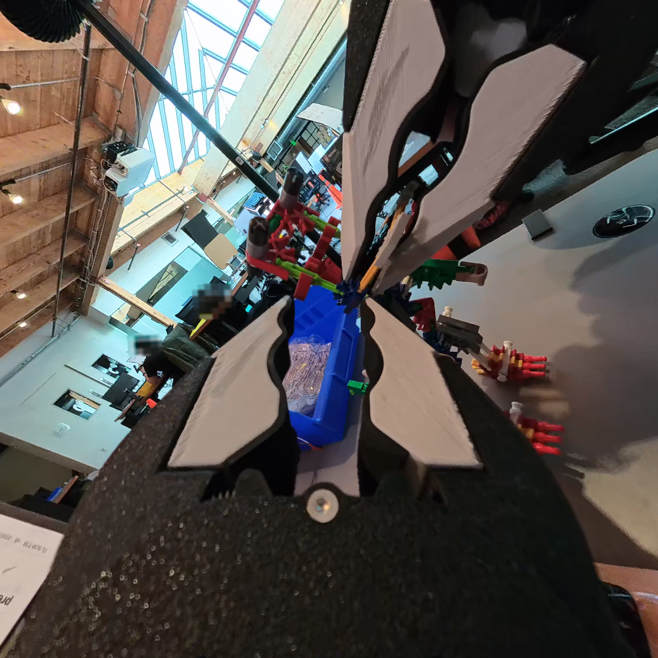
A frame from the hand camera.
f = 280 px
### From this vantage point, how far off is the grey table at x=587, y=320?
20.1 cm

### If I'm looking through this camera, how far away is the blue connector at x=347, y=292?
13.8 cm

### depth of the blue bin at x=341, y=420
30.7 cm

